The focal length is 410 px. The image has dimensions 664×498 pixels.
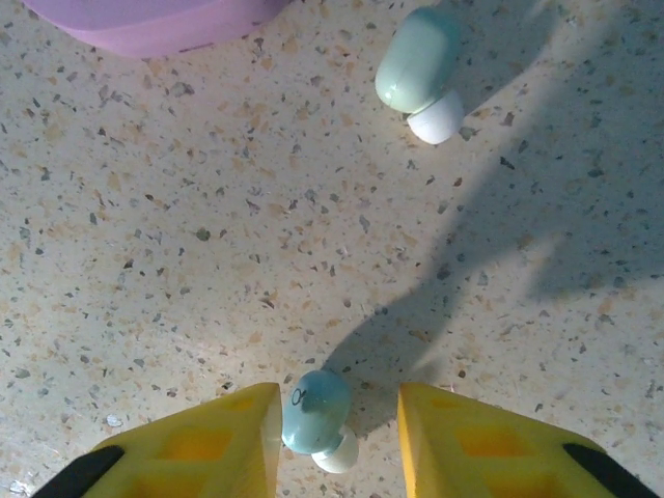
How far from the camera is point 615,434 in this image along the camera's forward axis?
0.342 feet

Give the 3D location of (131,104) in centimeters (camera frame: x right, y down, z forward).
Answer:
(-5.2, -3.8, 10.3)

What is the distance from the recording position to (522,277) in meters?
0.100

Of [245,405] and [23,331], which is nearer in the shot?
[245,405]

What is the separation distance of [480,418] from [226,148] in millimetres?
83

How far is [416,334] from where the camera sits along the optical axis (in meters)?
0.105

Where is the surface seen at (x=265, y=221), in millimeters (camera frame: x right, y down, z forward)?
(-18, -8, 104)

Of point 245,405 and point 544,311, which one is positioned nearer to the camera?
point 245,405

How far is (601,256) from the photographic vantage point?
0.321 feet

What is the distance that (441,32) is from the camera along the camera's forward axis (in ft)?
0.268

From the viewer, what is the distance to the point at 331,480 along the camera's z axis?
114 millimetres

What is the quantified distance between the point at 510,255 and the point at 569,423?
0.048 m

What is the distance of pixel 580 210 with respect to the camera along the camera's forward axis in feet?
0.317

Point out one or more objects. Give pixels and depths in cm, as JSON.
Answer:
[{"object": "pale blue earbud", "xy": [314, 413], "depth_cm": 9.7}]

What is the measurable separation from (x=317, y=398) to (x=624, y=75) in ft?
0.339

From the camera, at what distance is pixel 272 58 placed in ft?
0.321

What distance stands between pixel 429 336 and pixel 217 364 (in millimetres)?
58

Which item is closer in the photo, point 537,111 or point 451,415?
point 451,415
